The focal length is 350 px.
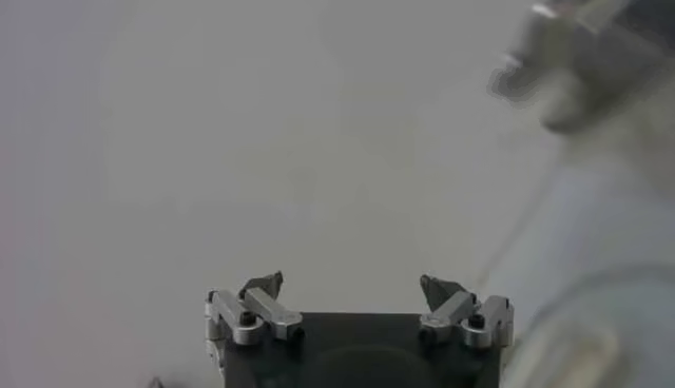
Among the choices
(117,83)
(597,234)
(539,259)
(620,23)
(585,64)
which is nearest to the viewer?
(620,23)

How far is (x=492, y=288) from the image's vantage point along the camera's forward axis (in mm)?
630

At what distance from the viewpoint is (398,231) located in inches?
27.38

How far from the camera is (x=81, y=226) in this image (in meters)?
0.756

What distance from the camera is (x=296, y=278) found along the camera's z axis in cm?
72.0

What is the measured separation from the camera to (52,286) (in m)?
0.770

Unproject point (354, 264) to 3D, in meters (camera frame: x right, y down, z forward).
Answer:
(0.032, 0.139, 0.707)

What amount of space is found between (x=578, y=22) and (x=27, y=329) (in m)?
1.113

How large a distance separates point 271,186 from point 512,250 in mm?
480

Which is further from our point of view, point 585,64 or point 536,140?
point 536,140

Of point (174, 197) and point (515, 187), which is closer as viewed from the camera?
point (515, 187)

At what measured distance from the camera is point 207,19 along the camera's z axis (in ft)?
2.307

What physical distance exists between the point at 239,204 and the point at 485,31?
23.32 inches

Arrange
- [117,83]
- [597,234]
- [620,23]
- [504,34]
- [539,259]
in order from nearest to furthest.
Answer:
[620,23], [597,234], [539,259], [504,34], [117,83]

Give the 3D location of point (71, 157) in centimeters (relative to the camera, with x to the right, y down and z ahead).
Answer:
(-58.1, -8.2, 74.4)

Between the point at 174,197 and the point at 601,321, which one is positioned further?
the point at 174,197

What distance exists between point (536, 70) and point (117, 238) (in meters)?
0.822

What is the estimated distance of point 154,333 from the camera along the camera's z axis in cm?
75.8

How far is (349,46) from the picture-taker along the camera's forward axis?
0.685 m

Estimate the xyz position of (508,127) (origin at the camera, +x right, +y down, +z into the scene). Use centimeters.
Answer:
(32.7, -13.2, 66.6)

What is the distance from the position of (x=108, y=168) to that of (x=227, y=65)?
1.118ft

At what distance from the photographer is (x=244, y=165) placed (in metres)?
0.718

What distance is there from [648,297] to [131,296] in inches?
34.54
